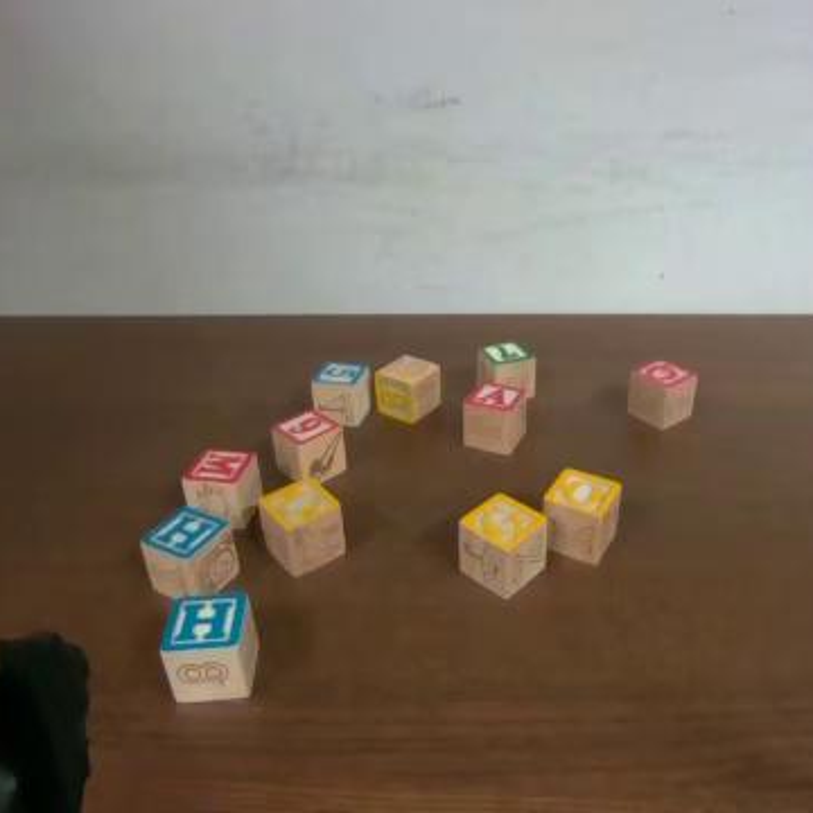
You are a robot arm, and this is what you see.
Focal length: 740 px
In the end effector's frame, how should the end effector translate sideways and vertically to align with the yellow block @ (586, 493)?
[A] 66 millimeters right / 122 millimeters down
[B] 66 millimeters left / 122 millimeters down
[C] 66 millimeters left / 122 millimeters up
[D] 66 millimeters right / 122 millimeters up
A
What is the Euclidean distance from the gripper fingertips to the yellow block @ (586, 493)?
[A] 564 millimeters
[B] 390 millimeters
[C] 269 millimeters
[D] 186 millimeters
C
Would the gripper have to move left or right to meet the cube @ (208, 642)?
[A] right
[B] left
B
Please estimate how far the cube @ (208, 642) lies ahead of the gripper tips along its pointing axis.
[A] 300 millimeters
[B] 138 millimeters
B
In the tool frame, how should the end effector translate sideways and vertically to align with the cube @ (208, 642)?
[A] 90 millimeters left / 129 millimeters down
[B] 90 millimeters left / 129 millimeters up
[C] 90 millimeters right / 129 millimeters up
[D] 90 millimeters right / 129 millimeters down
A
